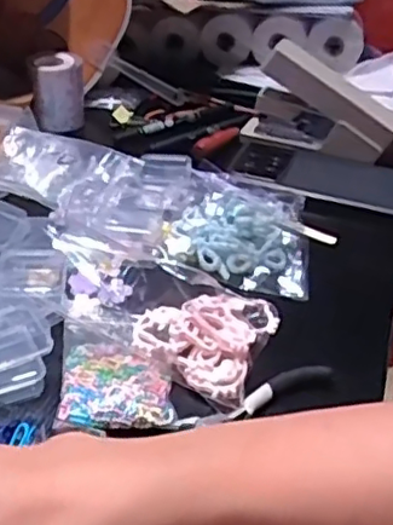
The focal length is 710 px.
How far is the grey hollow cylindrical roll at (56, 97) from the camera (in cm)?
69.4
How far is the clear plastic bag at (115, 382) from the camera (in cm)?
42.3
